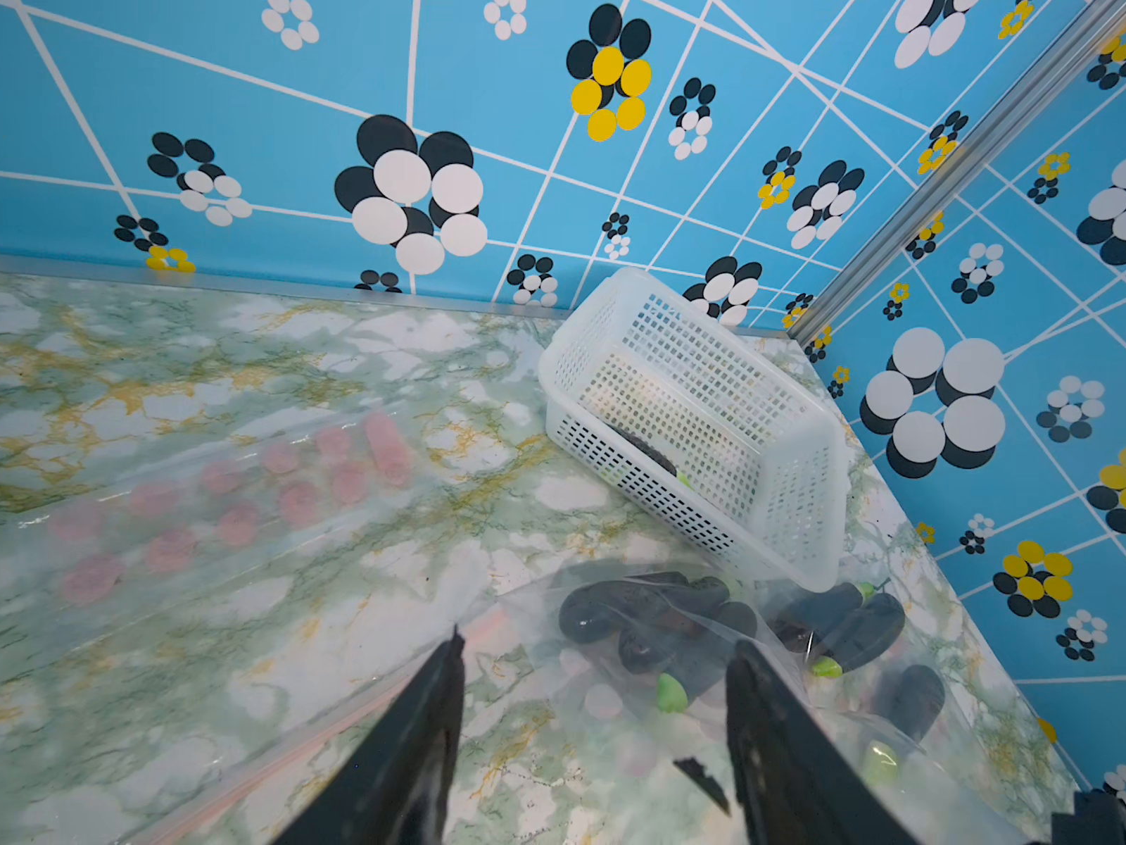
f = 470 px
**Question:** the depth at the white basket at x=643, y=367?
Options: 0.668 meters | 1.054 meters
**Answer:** 0.668 meters

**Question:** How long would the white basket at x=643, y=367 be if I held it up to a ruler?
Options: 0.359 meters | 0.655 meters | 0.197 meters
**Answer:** 0.359 meters

